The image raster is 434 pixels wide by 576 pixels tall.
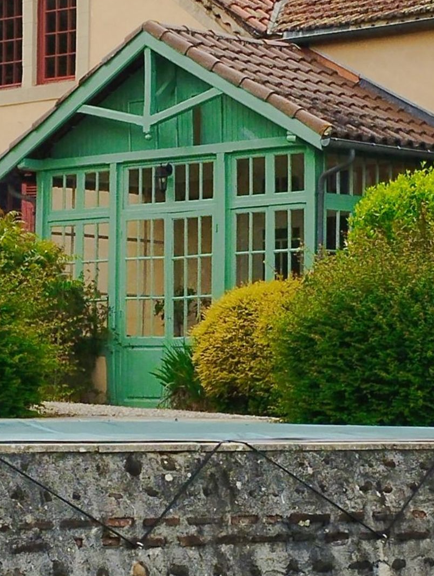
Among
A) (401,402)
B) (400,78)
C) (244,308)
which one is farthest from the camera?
(400,78)

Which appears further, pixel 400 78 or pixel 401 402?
pixel 400 78

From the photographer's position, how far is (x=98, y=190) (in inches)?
752

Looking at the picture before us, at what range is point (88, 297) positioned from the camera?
18694mm

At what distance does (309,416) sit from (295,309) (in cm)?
87

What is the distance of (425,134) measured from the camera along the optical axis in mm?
18167

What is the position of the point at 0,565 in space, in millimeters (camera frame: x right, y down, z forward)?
(-834, 1071, 7166)

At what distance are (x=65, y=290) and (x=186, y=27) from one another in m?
3.48

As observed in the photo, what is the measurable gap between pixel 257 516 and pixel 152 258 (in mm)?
10788

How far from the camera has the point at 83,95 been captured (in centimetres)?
1874

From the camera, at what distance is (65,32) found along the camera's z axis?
2221 centimetres

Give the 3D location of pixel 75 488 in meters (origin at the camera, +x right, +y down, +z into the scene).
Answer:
(-0.57, 0.80, 7.46)

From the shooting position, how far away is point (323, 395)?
13.5m

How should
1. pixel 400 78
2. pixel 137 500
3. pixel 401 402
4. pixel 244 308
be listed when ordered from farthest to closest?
pixel 400 78 > pixel 244 308 > pixel 401 402 > pixel 137 500

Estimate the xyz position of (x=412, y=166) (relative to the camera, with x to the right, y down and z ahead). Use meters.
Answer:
(1.88, -1.17, 17.99)

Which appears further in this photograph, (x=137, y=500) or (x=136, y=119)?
(x=136, y=119)

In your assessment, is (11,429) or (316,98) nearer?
(11,429)

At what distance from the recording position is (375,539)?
8.17m

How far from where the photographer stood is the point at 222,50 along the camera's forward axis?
59.9 ft

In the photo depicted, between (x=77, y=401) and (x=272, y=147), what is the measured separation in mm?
3467

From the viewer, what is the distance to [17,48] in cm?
2264

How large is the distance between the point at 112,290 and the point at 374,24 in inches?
153

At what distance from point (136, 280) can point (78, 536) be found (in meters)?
11.3
